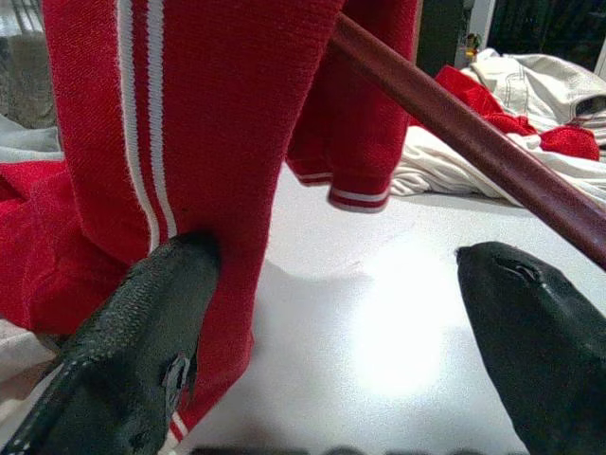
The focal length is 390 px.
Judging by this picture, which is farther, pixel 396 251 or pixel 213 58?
pixel 396 251

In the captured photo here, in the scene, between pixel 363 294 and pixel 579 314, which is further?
pixel 363 294

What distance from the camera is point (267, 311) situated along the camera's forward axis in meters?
0.284

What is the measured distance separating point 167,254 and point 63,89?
0.058 meters

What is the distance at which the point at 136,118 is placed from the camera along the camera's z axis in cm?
8.4

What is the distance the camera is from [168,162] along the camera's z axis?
0.090 metres

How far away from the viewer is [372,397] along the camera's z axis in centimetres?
21.7

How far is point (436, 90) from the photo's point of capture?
0.097 m

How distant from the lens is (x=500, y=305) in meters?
0.081

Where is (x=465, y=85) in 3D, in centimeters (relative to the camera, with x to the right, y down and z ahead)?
(30.1, -26.9, 71.1)

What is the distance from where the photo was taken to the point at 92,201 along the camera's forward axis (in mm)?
114

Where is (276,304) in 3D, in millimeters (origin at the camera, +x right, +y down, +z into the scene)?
(-22, 57, 290)

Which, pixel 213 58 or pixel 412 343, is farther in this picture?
pixel 412 343

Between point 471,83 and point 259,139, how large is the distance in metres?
0.743

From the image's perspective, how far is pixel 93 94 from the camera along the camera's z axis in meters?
0.099

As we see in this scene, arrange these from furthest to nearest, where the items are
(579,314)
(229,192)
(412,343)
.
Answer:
(412,343)
(229,192)
(579,314)

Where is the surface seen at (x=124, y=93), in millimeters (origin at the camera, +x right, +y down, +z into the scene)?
(-38, -29, 81)

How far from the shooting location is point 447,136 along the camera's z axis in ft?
0.322

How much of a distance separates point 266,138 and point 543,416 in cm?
7.6

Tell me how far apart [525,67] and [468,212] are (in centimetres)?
59.3

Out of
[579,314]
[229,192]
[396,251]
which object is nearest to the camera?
[579,314]

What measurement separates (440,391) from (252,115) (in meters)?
0.202

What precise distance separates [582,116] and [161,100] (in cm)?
84.3
